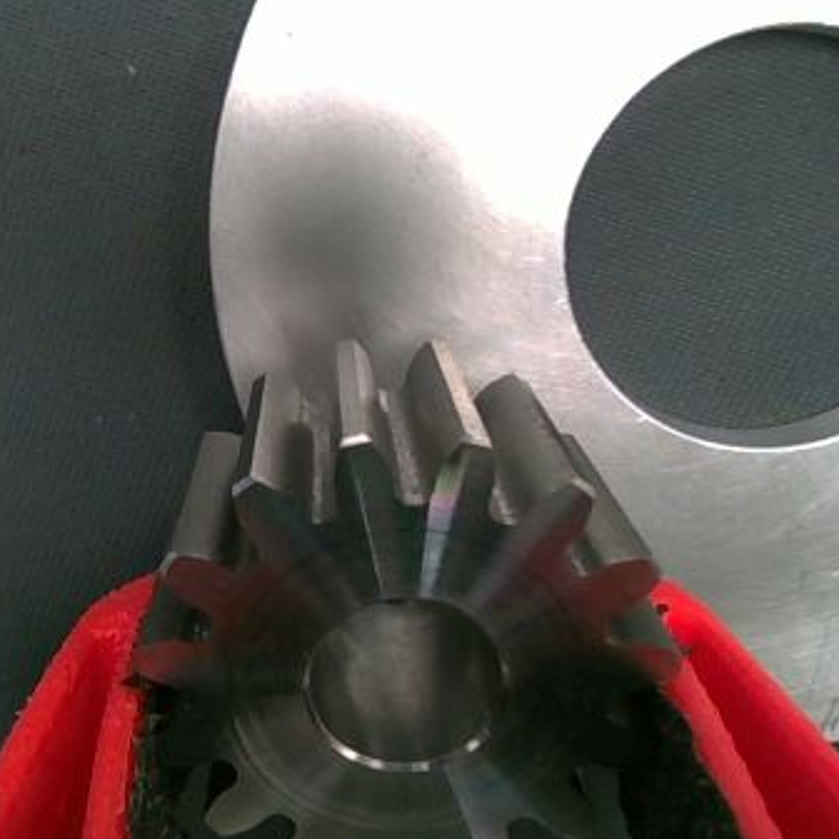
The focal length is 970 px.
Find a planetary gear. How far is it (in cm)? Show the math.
Position in the image: (410, 628)
Opposite edges: (186, 507), (629, 749)
Size in pixels = √((629 − 186)² + (749 − 507)²) = 505 px
Physical size ≈ 4.0 cm
Distance from the camera = focal length × physical size / size in pixels = 970 × 4.0 / 505 = 7.7 cm
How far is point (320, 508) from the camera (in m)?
0.074
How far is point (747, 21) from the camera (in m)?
0.107
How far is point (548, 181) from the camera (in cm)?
11.3
